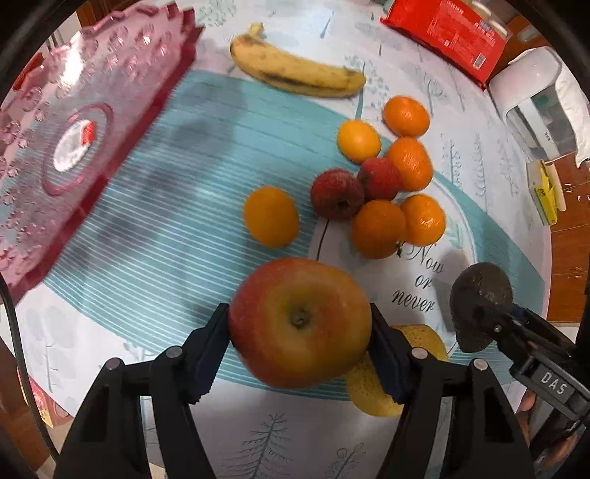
Prompt: Depth to the point at (x=263, y=229), please. (Unit: m)
Response: 0.121

Prompt: How far away does the point at (x=165, y=317) sit from the point where this was shot? (Unit: m)
Response: 0.124

Prompt: What's the camera-distance offset of the point at (x=419, y=124) beyond the point at (x=147, y=366)? (Unit: m)
Response: 0.091

Prompt: Which is closest to the camera between the point at (x=281, y=206) and the point at (x=349, y=411)?
Response: point at (x=281, y=206)

Prompt: From where this photo was taken, how far away is the point at (x=406, y=318)? (Unit: m)
Response: 0.163

